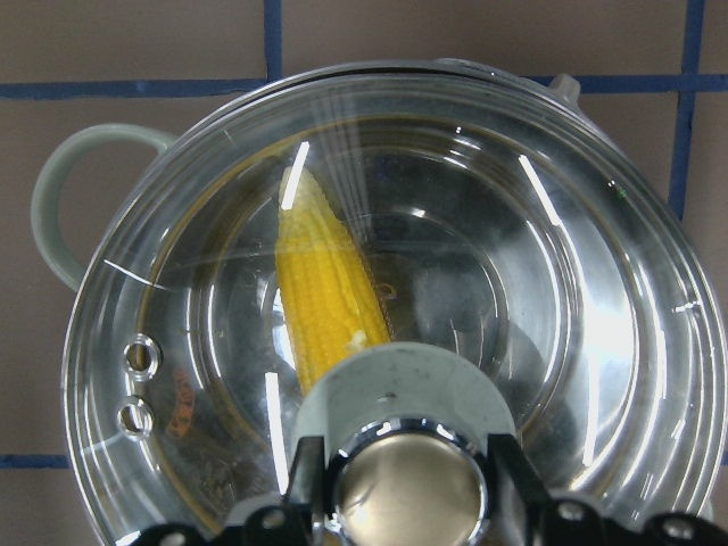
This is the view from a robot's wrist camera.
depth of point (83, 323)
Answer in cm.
19.4 cm

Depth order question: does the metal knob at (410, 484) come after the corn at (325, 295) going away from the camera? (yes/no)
No

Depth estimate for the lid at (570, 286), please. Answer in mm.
240 mm

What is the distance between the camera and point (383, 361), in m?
0.161 m

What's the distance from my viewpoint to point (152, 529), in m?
0.104 m

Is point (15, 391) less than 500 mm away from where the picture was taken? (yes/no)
Yes

